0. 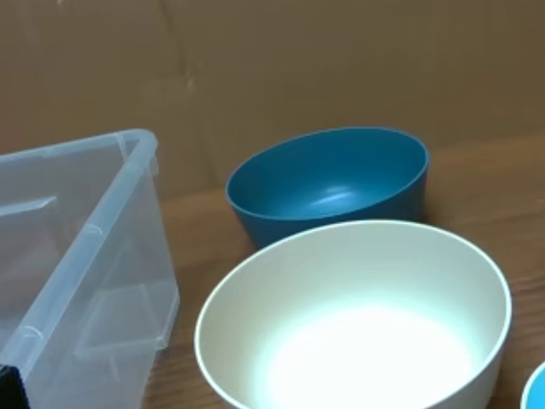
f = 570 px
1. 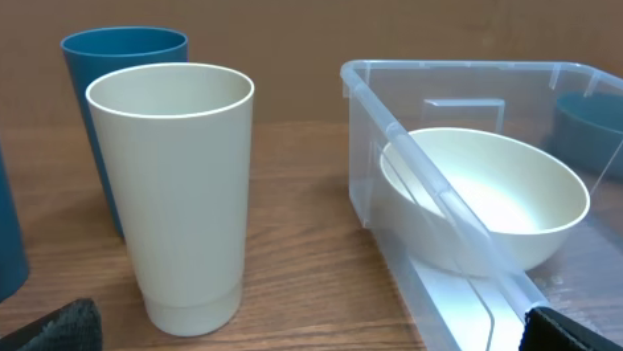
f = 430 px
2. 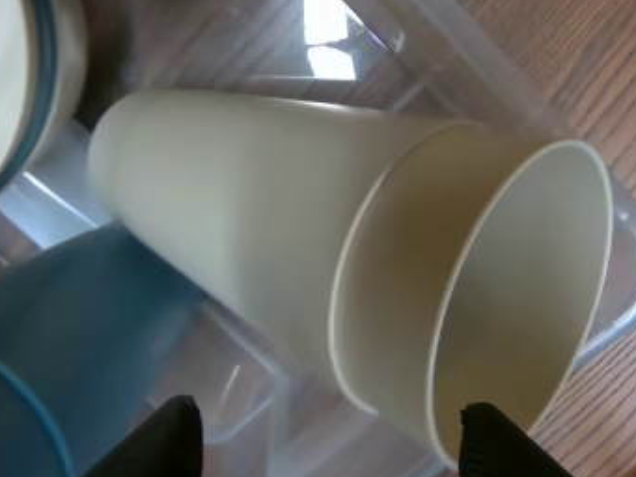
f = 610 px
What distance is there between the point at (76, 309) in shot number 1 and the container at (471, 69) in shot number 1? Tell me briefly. Straight line: 0.422 metres.
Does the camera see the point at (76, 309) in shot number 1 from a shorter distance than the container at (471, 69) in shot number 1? yes
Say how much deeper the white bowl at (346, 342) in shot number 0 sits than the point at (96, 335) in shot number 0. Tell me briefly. 0.072 metres.
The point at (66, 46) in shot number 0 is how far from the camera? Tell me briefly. Around 0.583 metres.
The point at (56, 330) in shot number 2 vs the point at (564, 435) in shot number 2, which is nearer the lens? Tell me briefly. Looks like the point at (56, 330) in shot number 2.
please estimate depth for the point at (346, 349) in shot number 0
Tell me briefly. The depth is 0.368 metres.
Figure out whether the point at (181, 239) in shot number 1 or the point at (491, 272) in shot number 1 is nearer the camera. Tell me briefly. Looks like the point at (491, 272) in shot number 1.
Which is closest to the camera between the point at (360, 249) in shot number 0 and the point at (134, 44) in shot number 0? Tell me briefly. It looks like the point at (360, 249) in shot number 0 is nearer.
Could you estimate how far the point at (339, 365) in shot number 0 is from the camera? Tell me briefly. The camera is 0.358 metres from the point at (339, 365) in shot number 0.
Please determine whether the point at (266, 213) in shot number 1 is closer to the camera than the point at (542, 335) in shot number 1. no
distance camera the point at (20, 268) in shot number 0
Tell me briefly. Looks like 0.474 metres.
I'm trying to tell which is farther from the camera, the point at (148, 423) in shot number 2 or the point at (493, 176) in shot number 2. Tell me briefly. The point at (493, 176) in shot number 2 is more distant.
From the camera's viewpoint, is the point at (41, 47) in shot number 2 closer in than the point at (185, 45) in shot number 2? yes
